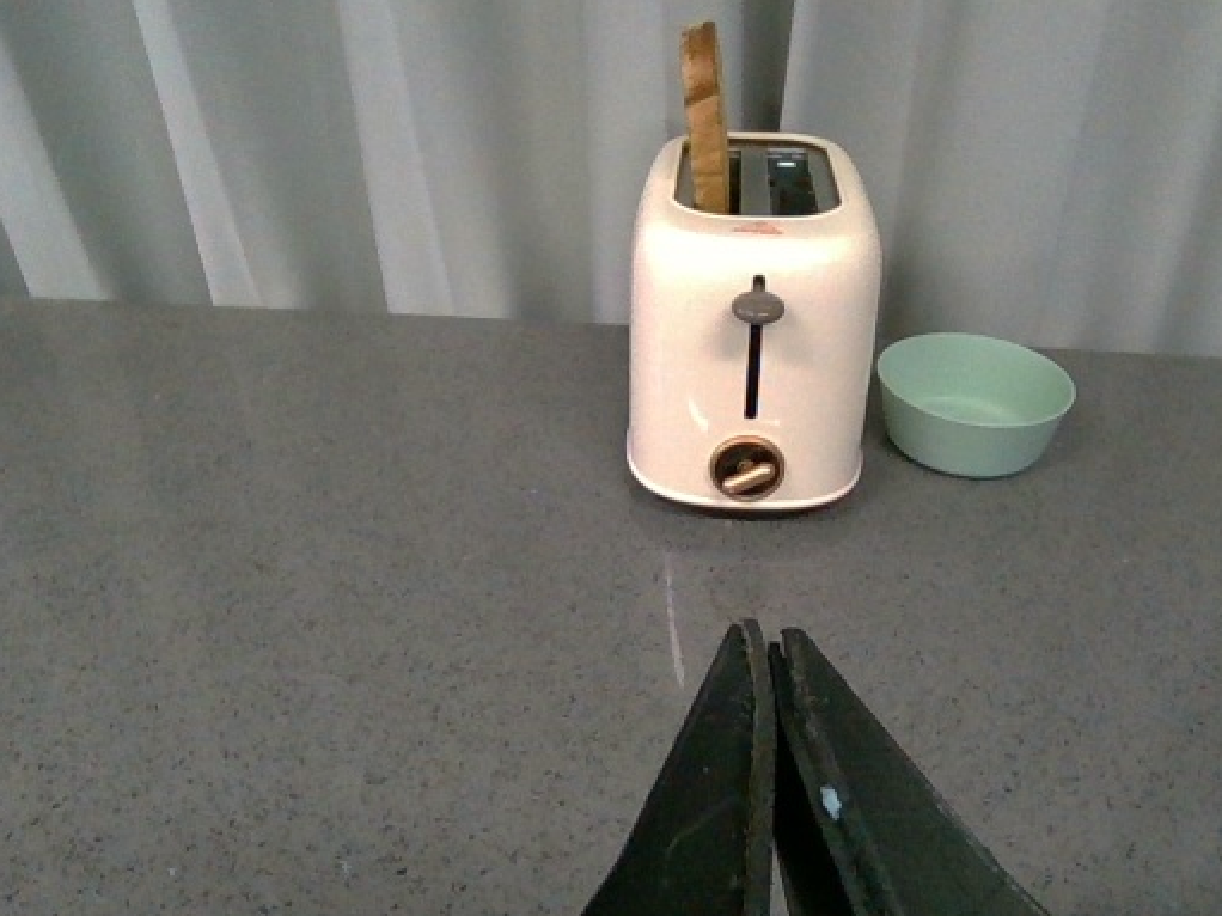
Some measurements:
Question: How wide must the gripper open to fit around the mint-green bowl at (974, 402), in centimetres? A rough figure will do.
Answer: 12 cm

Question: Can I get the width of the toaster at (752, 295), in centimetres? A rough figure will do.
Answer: 12 cm

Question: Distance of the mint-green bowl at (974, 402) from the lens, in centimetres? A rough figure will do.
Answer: 65 cm

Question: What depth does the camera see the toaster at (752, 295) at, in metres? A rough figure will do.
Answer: 0.45 m

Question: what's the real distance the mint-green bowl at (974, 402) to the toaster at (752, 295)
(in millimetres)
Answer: 266 mm

